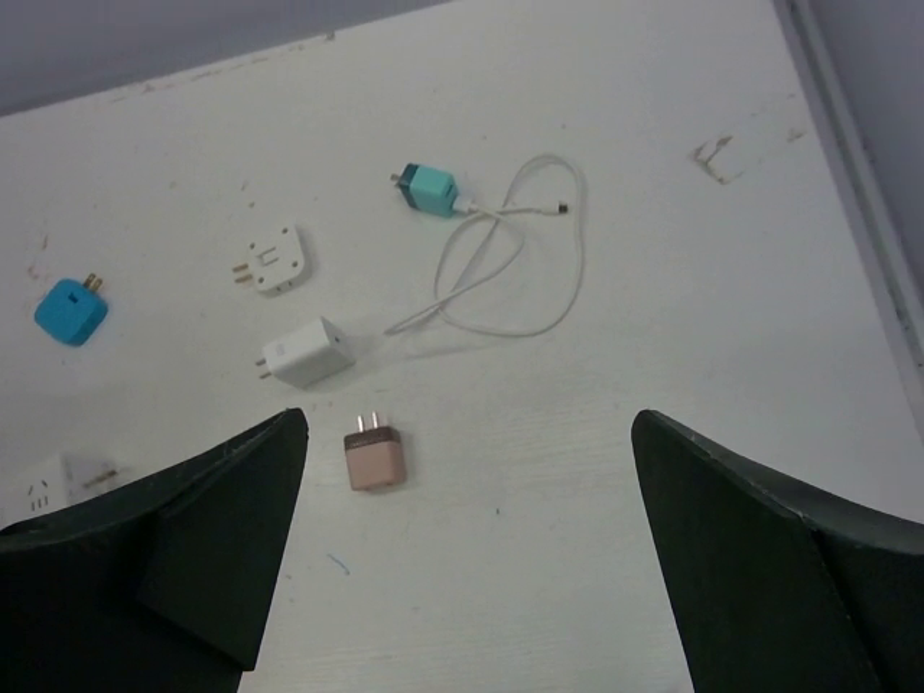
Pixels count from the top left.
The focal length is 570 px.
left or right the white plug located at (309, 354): left
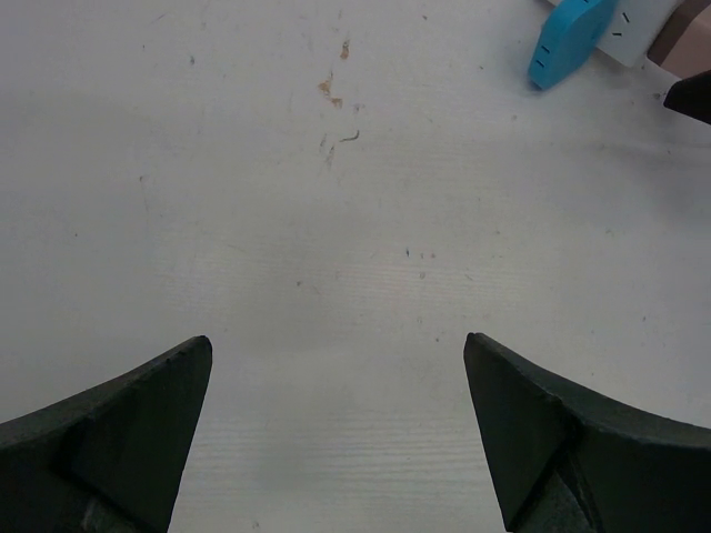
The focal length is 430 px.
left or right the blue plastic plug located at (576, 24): right
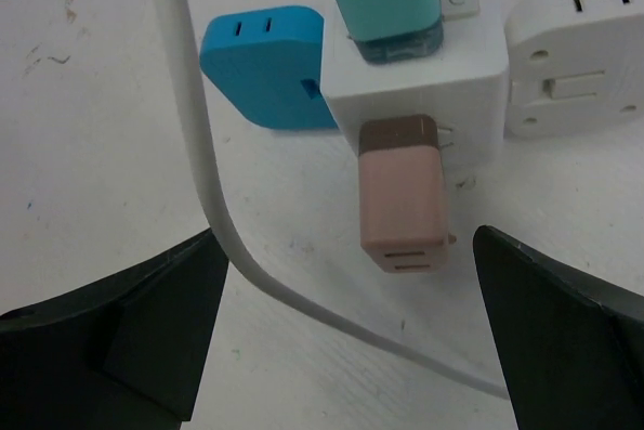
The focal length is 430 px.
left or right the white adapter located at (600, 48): right
